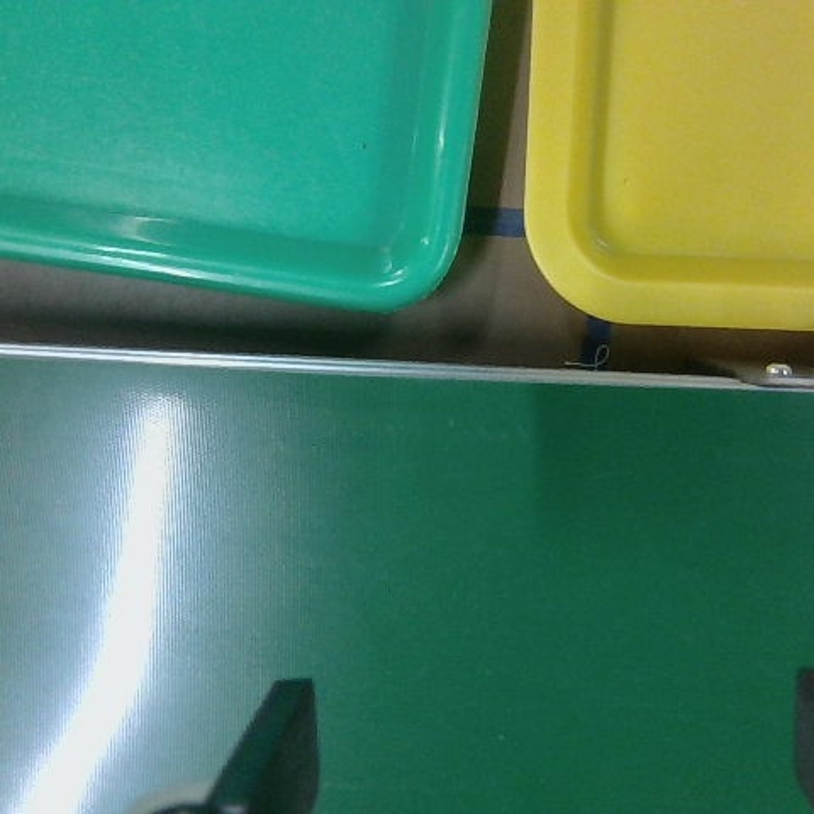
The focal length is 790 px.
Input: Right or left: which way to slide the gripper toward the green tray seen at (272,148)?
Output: left
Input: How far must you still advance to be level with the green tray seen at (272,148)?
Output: 13.0 cm
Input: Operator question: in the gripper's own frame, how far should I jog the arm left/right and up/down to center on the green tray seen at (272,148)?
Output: left 8.9 cm, up 13.4 cm
